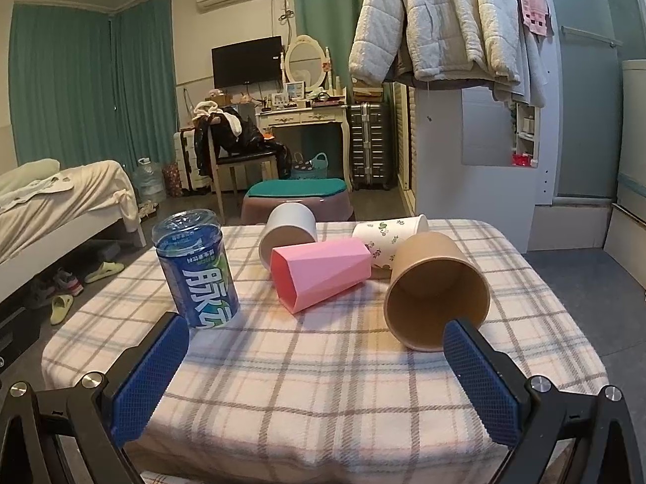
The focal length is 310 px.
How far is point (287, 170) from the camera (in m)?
1.92
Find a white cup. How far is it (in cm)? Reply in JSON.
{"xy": [291, 224], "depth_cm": 34.9}
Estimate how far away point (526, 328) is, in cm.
23.0
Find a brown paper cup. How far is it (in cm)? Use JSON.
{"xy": [435, 287], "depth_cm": 28.8}
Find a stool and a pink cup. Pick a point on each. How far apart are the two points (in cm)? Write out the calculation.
Stool: at (327, 197), depth ≈ 85.2 cm
Pink cup: at (307, 274), depth ≈ 28.7 cm
Offset in the image plane ≈ 13.2 cm
Depth offset = 85.2 - 28.7 = 56.5 cm
Total distance = sqrt(offset in the image plane^2 + depth offset^2) = sqrt(13.2^2 + 56.5^2) = 58.0 cm
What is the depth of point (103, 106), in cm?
282.2
